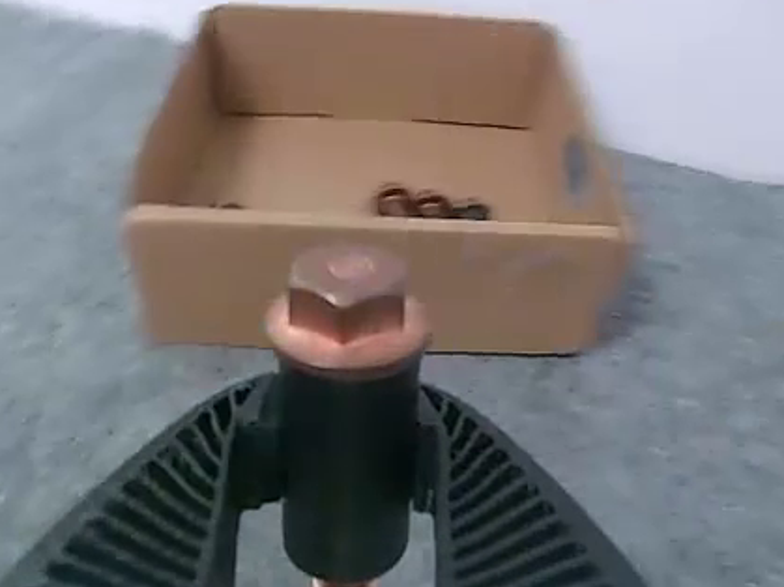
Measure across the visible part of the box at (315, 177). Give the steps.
Real span ≈ 19.8 cm
Endpoints: (135, 172), (615, 186)
Span in pixels = √((615 - 135)² + (186 - 172)²) = 480 px
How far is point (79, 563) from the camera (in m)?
0.086
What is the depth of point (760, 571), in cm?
29.2
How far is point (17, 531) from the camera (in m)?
0.283
